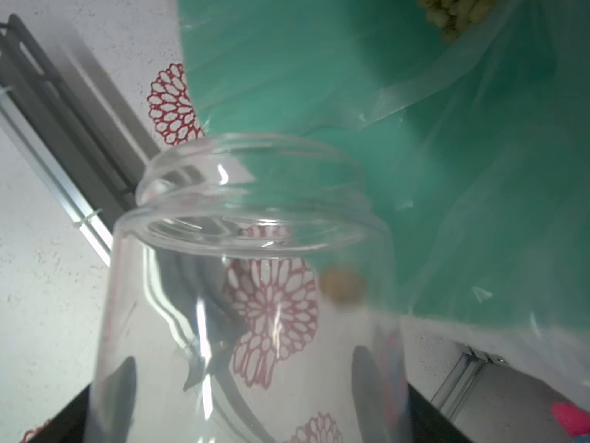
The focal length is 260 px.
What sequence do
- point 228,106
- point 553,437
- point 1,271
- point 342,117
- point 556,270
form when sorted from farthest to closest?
point 553,437 > point 1,271 > point 342,117 > point 228,106 > point 556,270

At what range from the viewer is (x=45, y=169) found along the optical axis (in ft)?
1.05

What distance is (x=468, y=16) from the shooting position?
23.6cm

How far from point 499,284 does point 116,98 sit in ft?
1.69

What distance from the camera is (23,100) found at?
29.3 cm

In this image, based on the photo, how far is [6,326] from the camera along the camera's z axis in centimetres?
30.0

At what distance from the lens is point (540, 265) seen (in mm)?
124

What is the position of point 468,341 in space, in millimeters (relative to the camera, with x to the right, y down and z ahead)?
(78, 52, 133)

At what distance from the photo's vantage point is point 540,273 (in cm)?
12.2

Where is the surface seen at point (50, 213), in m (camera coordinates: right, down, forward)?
(-0.363, -0.012, 0.329)

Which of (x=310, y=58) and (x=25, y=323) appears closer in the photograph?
(x=310, y=58)

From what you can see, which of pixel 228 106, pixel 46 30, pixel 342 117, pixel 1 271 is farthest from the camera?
pixel 46 30

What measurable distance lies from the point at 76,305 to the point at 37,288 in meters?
0.06

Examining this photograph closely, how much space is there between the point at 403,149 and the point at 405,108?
3.6 centimetres

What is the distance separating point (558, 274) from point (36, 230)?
51.9cm

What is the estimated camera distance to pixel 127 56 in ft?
1.30

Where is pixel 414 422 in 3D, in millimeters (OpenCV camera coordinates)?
(30, 48, 72)

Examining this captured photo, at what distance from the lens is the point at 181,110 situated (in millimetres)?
436

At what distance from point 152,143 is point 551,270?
1.549 ft

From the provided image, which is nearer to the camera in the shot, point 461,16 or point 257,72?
point 257,72

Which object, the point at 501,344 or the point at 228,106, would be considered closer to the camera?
the point at 501,344

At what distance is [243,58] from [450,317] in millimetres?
203

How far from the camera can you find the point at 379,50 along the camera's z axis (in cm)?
24.0
